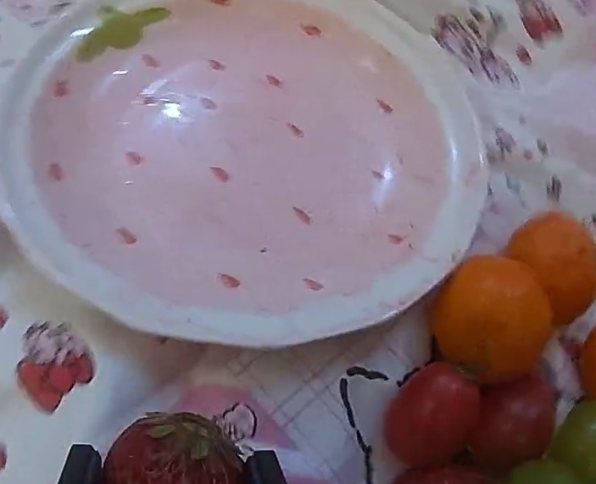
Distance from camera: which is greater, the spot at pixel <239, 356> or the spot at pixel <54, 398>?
the spot at pixel <239, 356>
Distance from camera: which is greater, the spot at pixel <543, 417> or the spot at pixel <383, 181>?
the spot at pixel <383, 181>
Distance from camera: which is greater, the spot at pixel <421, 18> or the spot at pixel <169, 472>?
the spot at pixel <421, 18>
